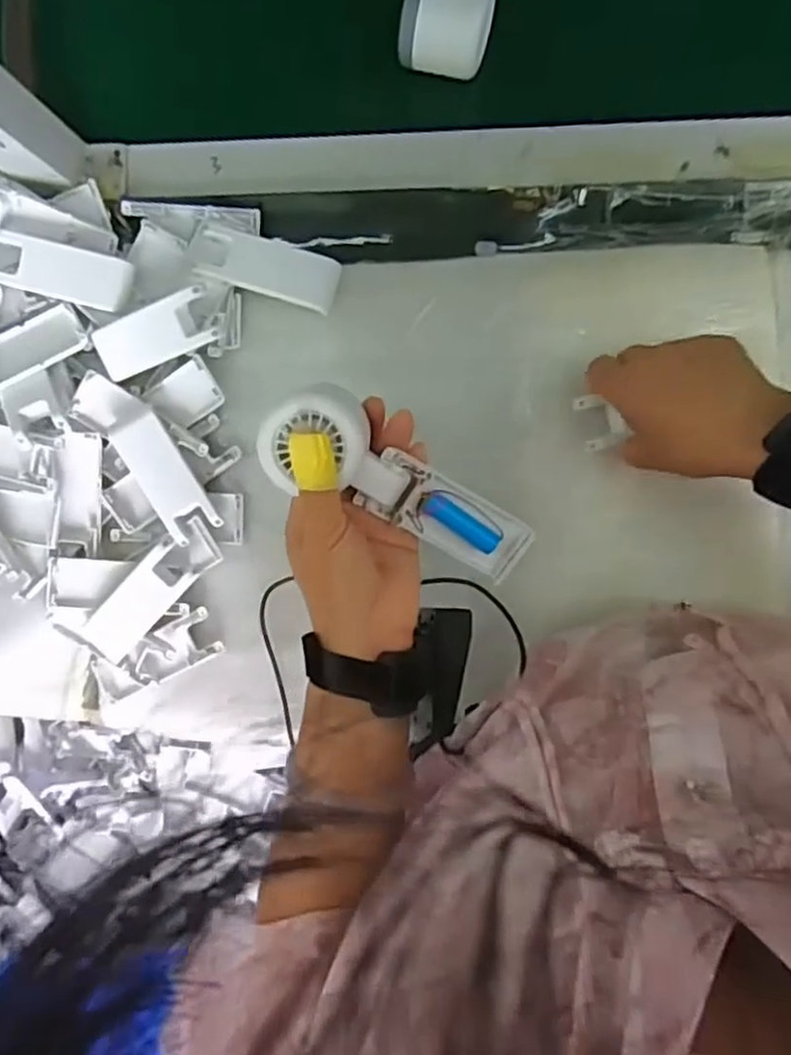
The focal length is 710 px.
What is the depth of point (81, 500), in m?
0.526
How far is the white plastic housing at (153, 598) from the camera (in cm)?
54.3
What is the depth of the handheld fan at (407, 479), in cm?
40.3
